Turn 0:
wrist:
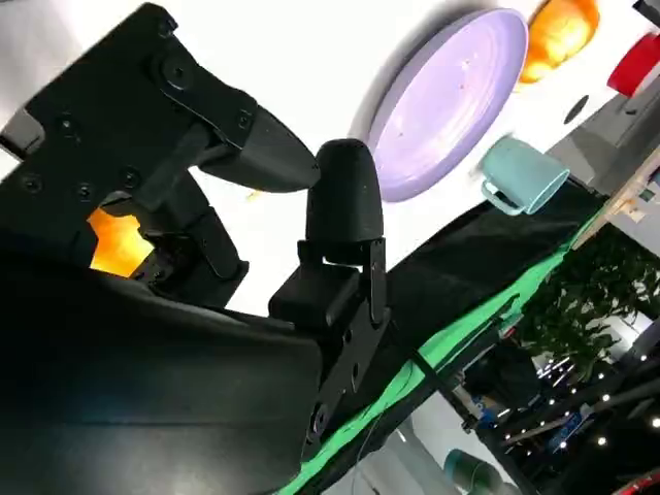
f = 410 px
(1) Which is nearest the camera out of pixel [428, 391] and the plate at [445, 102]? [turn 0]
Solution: plate at [445, 102]
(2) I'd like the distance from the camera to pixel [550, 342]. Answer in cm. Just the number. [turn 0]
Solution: 400.2
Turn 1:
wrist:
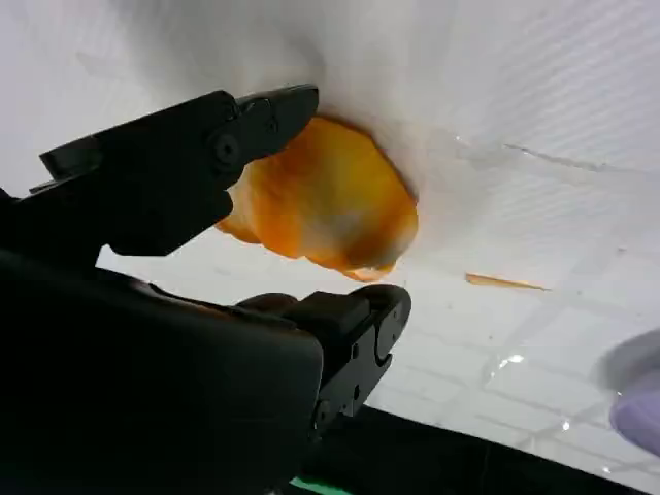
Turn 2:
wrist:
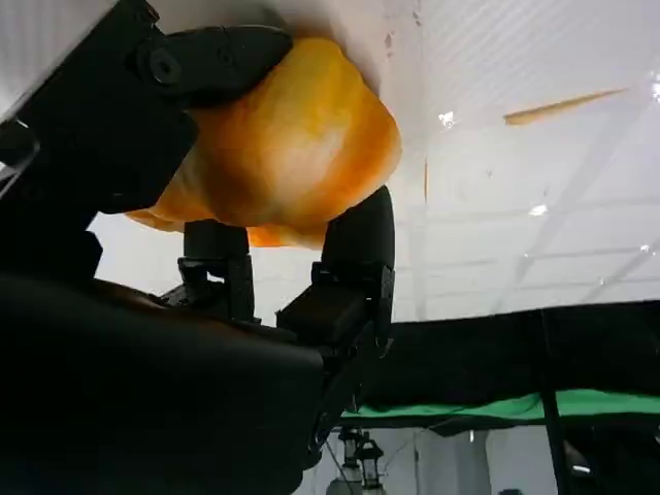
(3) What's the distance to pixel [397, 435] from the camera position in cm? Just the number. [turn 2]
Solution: 161.2
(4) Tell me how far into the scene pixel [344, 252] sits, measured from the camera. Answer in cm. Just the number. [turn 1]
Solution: 17.1
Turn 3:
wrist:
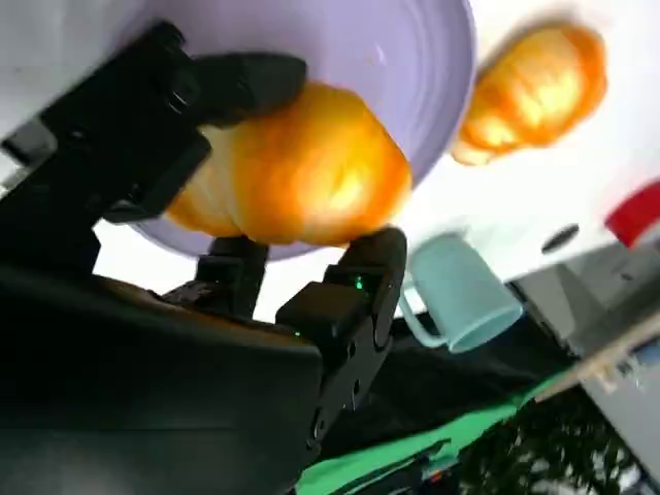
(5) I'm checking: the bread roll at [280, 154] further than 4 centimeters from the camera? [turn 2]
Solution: Yes.
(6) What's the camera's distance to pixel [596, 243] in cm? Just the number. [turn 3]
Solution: 62.7
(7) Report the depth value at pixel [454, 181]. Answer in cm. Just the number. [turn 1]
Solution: 16.8
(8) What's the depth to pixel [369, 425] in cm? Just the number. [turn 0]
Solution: 102.3
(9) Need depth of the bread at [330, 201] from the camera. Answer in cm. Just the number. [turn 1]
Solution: 15.8
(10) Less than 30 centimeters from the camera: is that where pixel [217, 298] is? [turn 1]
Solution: No.
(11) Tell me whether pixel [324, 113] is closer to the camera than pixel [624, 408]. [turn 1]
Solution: Yes.
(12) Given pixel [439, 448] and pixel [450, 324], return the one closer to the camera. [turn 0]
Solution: pixel [450, 324]
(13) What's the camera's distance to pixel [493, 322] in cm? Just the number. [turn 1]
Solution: 25.5
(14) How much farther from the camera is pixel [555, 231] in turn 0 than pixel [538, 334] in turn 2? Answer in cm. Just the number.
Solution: 30.2
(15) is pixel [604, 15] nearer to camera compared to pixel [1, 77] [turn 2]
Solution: Yes.
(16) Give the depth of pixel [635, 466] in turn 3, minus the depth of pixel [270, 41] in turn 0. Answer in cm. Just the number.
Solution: 318.4
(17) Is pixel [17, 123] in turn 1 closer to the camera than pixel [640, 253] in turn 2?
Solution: Yes.
